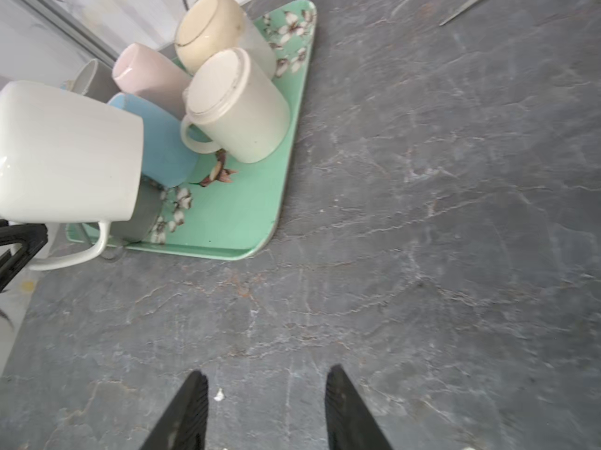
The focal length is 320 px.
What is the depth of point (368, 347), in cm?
22.6
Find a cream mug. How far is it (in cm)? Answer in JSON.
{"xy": [238, 106], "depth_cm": 29.1}
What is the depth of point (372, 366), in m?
0.220
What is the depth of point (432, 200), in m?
0.235
